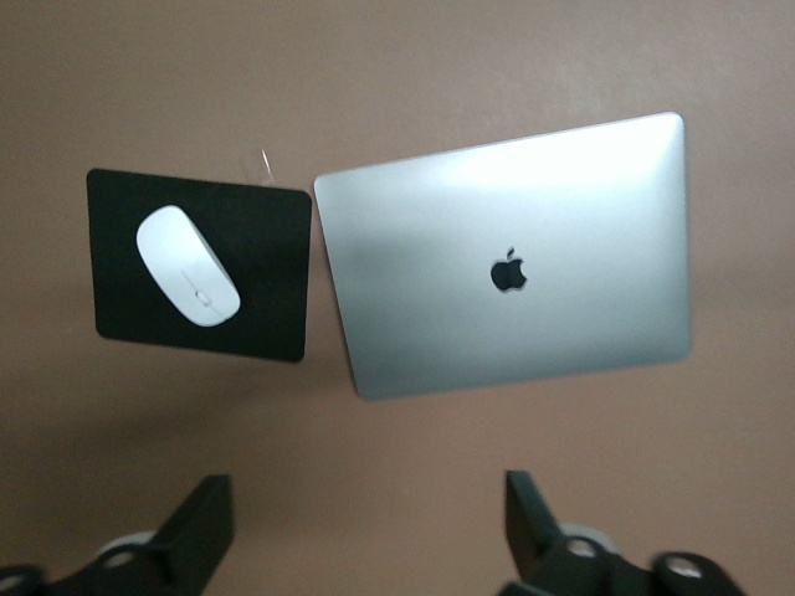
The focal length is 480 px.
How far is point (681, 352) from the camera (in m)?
0.427
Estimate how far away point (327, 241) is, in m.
0.422
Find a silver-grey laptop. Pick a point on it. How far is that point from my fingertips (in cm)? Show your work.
Where the fingertips would meet: at (371, 485), depth: about 16.4 cm
Silver-grey laptop: at (437, 239), depth: about 41.5 cm
Ahead = object depth - fingertip depth = 41.5 - 16.4 = 25.1 cm
Right of the fingertips: about 4.2 cm
Down from the fingertips: about -11.8 cm
Distance = sqrt(ahead^2 + right^2 + down^2) = sqrt(25.1^2 + 4.2^2 + (-11.8)^2) = 28.1 cm
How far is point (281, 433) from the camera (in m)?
0.481
